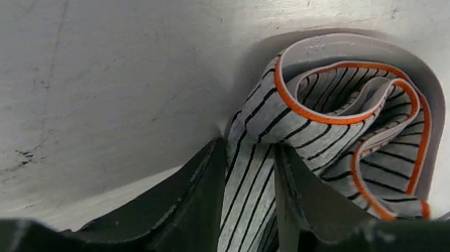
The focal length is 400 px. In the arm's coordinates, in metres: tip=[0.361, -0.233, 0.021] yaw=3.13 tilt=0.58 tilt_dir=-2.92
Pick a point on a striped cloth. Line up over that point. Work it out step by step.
Striped cloth: pixel (351, 136)
Spot straight below the gripper: (249, 145)
Error right in the image ≈ 0.029 m
Error up in the image ≈ 0.009 m
Image right, in the arm's axes = (cos(yaw), sin(yaw)) = (cos(3.13), sin(3.13)) = (-1.000, 0.012)
Image up, in the arm's axes = (-sin(yaw), cos(yaw)) = (-0.012, -1.000)
Move = error right * image right + error up * image up = 0.029 * (-1.000, 0.012) + 0.009 * (-0.012, -1.000) = (-0.029, -0.009) m
Goal = tip + move = (0.361, -0.233) + (-0.029, -0.009) = (0.332, -0.242) m
Length of the move = sqrt((-0.029)^2 + (-0.009)^2) = 0.030 m
Already lined up (within 0.02 m)? 0.030 >= 0.02, so no
